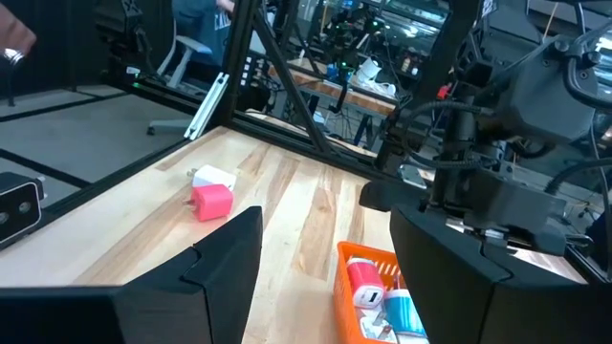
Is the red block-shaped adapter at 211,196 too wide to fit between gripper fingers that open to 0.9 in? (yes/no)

Yes

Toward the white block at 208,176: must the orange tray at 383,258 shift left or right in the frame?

Left

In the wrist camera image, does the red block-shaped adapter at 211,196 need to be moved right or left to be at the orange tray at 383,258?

Right

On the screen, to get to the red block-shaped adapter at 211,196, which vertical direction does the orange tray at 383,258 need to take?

Up

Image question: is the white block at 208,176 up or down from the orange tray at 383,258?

Up

